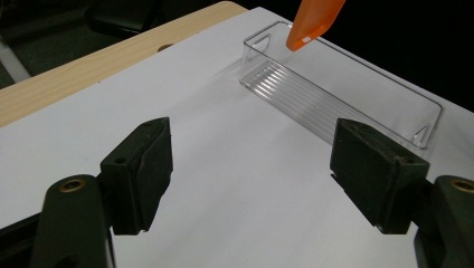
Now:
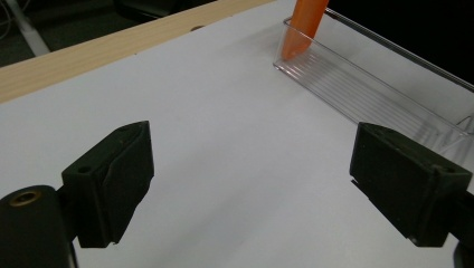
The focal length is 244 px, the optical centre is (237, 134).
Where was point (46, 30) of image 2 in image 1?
[20, 47]
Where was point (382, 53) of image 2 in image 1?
[349, 60]
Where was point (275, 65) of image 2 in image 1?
[241, 82]
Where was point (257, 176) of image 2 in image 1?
[222, 203]
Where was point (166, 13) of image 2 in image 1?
[139, 26]
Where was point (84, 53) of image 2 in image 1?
[47, 82]
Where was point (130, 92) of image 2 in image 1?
[92, 123]
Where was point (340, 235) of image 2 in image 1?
[304, 256]
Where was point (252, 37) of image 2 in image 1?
[218, 54]
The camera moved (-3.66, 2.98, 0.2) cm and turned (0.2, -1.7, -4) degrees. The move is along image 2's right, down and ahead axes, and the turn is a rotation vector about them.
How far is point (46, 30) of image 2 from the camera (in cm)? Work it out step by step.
Same point in image 1: (20, 47)
Lens distortion: small
Corrected for the turn = (20, 47) rotated by (-0.2, 1.7, 4) degrees = (39, 36)
Parallax in x = 39 - 46 = -7 px, too small to triangulate
Estimated depth ≈ 135.8 cm
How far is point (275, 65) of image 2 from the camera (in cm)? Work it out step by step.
Same point in image 1: (241, 82)
Lens distortion: small
Corrected for the turn = (241, 82) rotated by (-0.2, 1.7, 4) degrees = (252, 83)
Parallax in x = 252 - 275 = -23 px
Pixels from centre = 252 - 237 = 15 px
Depth = (focal length × move right - pixels from centre × move ahead) / parallax = (244 × (-3.66) - 15 × 0.2) / (-23) = (-893.04 - 3) / (-23) = -896.04 / (-23) = 39.0 cm
